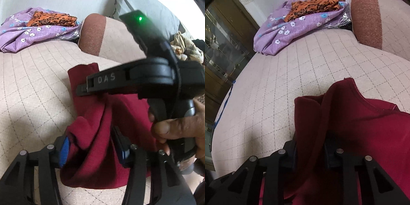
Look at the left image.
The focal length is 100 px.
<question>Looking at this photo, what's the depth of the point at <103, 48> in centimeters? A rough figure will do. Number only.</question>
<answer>39</answer>
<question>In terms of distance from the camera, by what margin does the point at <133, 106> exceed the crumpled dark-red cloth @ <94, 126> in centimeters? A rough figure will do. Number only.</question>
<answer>10</answer>
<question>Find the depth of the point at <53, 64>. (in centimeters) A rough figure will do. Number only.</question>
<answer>24</answer>
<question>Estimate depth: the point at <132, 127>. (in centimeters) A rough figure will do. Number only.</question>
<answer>16</answer>
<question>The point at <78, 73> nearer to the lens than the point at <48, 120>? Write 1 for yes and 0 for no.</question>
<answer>0</answer>
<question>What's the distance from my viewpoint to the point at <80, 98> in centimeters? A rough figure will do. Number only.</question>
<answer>15</answer>
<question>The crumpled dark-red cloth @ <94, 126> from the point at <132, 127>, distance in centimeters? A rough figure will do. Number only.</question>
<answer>8</answer>
